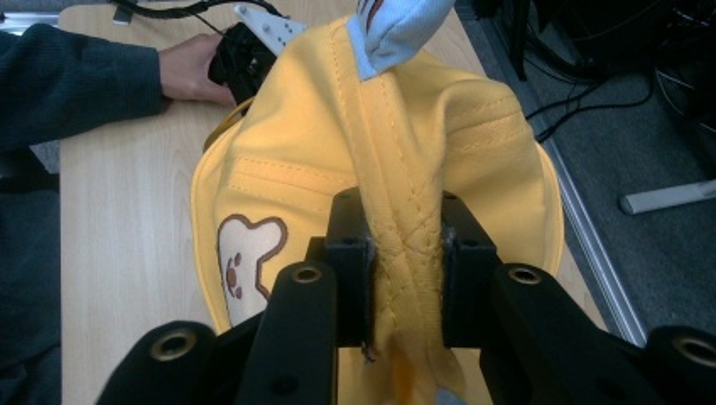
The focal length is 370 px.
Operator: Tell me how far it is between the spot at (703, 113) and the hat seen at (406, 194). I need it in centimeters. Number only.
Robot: 194.3
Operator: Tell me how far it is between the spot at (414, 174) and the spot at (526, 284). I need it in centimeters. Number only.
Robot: 3.4
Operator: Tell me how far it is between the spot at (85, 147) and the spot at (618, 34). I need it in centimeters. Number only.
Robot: 161.7
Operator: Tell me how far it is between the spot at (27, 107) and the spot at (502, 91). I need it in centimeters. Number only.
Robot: 48.0
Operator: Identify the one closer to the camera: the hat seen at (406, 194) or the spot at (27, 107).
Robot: hat seen at (406, 194)
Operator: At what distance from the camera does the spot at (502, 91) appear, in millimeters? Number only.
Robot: 129
